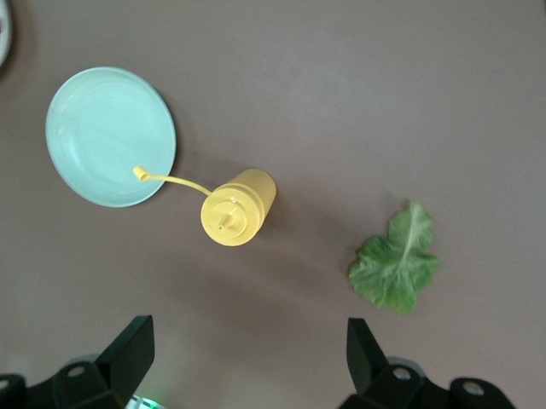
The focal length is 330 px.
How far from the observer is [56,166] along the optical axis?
49.5 cm

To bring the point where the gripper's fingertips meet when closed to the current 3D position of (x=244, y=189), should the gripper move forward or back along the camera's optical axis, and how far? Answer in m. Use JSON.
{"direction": "forward", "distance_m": 0.177}

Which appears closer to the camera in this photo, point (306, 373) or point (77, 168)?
point (77, 168)

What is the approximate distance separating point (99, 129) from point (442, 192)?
508 millimetres

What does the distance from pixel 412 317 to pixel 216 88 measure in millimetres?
452

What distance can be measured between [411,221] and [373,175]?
82 millimetres

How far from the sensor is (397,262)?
1.550 ft

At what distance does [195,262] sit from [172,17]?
0.361 meters

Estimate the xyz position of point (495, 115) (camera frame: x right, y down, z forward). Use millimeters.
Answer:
(291, -120, 433)

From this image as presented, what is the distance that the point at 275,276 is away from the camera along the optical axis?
0.518 meters

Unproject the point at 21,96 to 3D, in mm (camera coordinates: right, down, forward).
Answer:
(-390, -169, 504)

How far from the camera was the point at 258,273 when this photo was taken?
520 millimetres

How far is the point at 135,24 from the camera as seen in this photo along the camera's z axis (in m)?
0.461

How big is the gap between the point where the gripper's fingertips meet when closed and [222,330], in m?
0.420

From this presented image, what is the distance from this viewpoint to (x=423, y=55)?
42.7 centimetres

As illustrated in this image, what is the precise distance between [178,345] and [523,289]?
54.9cm

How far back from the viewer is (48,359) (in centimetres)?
60.7

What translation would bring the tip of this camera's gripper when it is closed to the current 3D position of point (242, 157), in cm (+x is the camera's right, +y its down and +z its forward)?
(-3.7, -13.1, 32.0)

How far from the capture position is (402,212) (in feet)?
1.532

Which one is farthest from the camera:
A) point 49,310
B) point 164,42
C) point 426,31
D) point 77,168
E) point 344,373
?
point 49,310

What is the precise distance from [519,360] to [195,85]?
63.6cm

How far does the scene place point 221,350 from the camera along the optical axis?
1.830 ft

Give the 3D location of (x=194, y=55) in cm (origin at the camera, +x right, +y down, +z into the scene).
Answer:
(-11.4, -21.1, 46.1)

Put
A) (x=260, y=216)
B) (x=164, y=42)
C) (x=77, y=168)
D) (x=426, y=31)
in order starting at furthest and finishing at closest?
1. (x=77, y=168)
2. (x=164, y=42)
3. (x=426, y=31)
4. (x=260, y=216)

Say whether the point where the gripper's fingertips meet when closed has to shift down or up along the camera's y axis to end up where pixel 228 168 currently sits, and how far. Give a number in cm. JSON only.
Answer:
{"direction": "up", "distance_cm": 11.6}

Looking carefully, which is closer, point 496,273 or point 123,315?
point 496,273
